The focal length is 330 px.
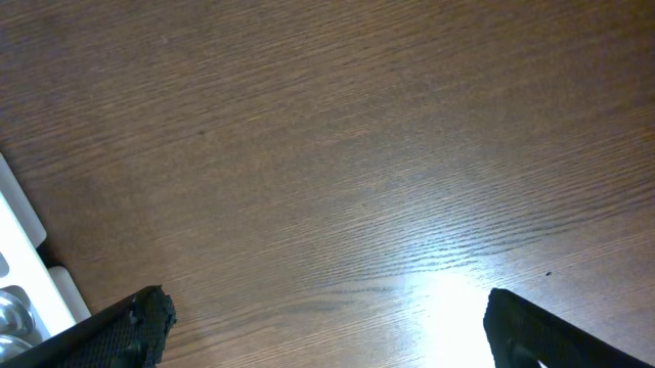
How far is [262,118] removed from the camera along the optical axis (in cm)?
24.4

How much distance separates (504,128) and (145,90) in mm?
269

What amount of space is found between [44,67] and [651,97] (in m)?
0.454

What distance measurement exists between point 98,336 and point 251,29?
0.703ft

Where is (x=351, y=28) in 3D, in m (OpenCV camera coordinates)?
(0.019, -0.110, 0.235)

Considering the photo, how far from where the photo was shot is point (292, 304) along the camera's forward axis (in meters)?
0.278

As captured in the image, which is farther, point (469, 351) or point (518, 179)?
point (469, 351)

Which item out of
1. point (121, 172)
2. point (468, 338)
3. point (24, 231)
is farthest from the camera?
point (468, 338)

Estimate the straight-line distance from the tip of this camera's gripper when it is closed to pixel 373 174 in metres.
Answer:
0.173

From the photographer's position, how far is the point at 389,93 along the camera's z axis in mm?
247

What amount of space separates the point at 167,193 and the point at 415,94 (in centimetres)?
20.1

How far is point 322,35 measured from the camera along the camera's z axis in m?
0.234

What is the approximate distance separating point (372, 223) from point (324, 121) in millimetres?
90

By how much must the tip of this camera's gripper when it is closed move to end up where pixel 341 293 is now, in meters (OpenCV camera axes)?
(0.014, 0.059, 0.184)

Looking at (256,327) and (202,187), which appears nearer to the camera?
(202,187)

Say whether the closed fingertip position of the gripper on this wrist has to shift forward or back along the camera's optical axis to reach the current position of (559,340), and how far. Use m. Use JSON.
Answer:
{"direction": "back", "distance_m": 0.029}

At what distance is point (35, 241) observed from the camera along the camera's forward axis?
0.774ft

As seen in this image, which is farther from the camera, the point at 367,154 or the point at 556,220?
the point at 556,220

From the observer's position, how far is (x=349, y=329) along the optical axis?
0.287 m

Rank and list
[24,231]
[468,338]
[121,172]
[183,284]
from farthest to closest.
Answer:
[468,338] → [183,284] → [121,172] → [24,231]

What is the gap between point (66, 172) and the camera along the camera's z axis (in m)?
0.242

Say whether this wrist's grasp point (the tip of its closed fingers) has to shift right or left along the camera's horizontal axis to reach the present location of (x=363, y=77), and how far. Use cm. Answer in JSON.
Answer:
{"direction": "right", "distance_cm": 2.9}

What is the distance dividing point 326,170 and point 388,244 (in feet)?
0.265

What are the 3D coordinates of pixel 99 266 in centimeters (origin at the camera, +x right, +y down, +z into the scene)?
(-17.7, 6.6, 25.9)

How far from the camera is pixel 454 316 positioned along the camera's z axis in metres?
0.292

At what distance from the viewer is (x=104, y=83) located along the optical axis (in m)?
0.231

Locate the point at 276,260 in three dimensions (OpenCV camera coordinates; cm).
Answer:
(-3.9, 6.3, 26.9)
